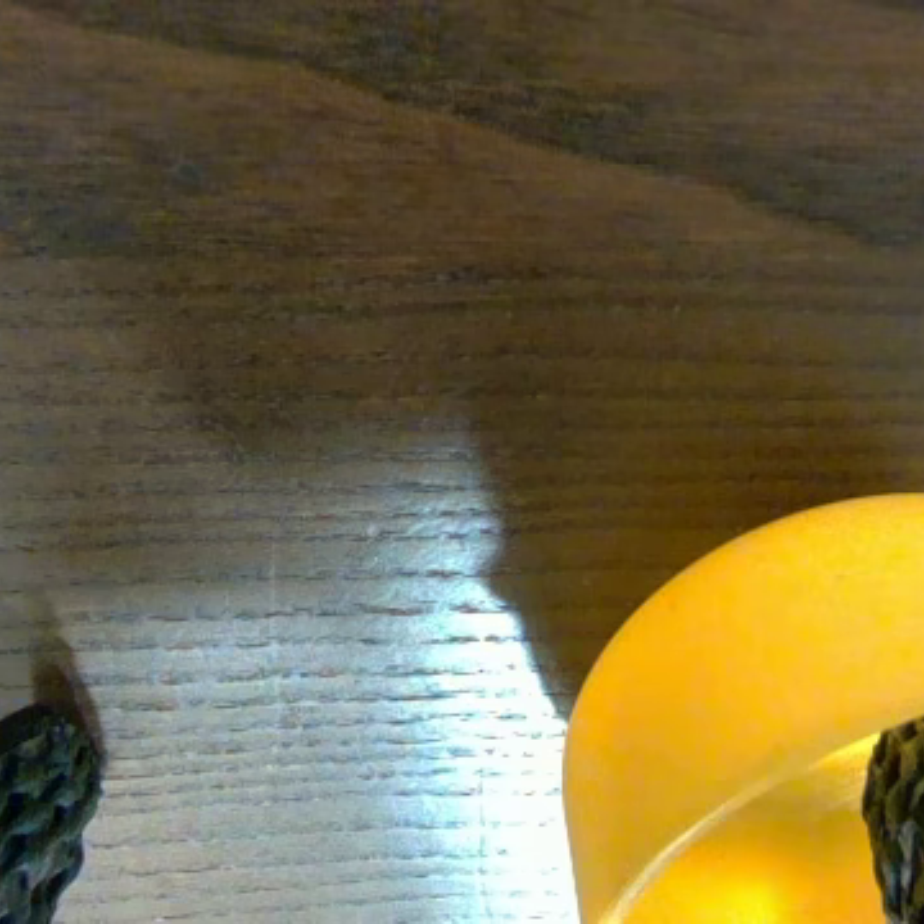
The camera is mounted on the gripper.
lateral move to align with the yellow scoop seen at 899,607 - right 0.034 m
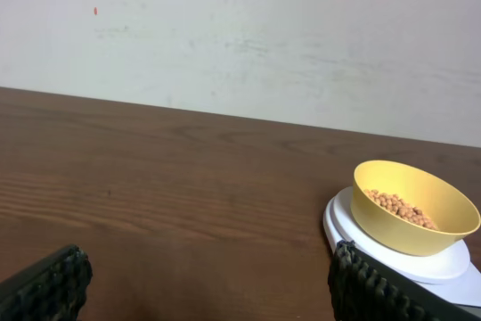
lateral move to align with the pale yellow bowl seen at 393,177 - right 0.221 m
